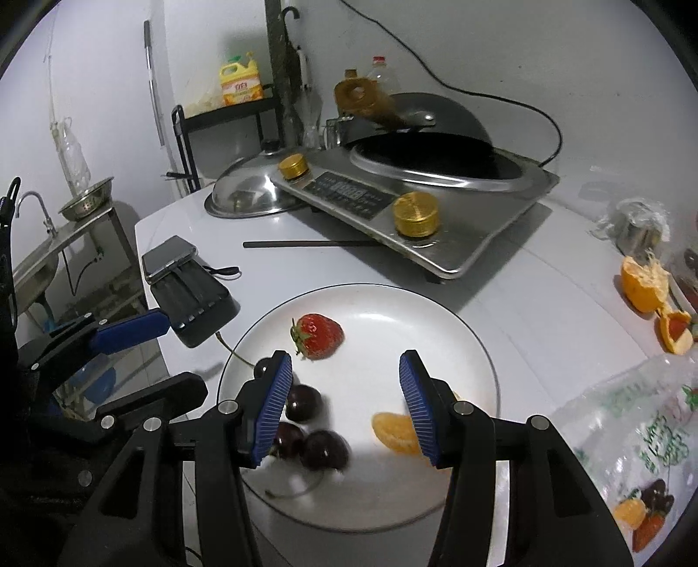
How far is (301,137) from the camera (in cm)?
89.5

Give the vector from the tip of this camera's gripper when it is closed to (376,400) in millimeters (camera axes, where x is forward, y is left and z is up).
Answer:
(45, -21, -43)

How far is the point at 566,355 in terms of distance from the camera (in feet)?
0.60

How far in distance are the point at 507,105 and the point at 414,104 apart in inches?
10.53

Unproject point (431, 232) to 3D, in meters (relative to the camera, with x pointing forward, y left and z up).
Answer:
(0.207, -0.070, 0.043)

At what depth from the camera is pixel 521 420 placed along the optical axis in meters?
0.15

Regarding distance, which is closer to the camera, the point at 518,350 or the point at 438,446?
the point at 438,446

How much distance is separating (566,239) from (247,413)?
484 millimetres

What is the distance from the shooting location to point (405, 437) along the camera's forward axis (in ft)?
0.44

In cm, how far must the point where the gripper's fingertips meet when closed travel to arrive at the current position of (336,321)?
9.4

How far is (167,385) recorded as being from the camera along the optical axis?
0.09 m

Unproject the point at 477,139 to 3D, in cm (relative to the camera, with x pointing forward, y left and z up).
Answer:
(35.6, -21.8, 24.1)

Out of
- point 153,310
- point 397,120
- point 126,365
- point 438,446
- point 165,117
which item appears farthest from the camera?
point 126,365

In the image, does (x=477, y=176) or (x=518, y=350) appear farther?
(x=477, y=176)

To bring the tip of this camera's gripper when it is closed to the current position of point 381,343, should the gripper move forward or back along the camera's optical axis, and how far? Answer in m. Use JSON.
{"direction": "forward", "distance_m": 0.081}

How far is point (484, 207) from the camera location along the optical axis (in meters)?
0.23

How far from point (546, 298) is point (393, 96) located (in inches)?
15.56

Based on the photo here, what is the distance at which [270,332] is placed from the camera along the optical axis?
203 mm

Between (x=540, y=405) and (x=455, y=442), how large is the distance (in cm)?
16.2

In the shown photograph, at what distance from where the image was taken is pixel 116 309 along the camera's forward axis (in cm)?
102.8

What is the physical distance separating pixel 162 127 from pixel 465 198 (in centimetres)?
133.8

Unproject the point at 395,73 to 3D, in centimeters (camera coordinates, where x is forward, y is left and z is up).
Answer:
(54.4, -13.3, 56.7)

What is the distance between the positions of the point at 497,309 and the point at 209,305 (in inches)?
10.94

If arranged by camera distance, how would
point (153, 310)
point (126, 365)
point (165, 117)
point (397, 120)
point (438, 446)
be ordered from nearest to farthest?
point (438, 446), point (153, 310), point (397, 120), point (165, 117), point (126, 365)

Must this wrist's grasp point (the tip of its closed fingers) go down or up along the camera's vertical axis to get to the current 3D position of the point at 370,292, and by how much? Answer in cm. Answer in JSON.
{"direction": "up", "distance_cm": 3.1}

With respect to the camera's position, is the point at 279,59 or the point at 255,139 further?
the point at 255,139

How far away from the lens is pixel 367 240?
1.112ft
